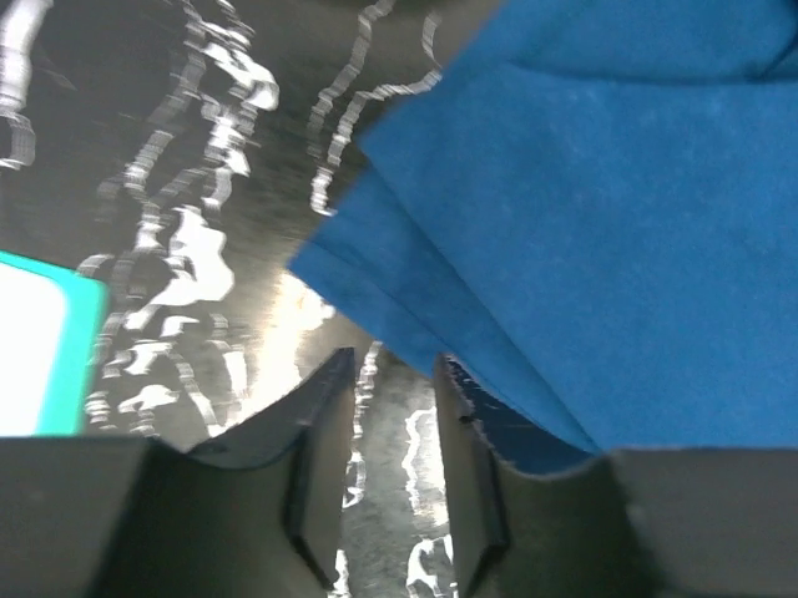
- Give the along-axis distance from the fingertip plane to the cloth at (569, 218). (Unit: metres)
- 0.058 metres.
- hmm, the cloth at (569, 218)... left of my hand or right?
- It's right for the cloth at (569, 218).
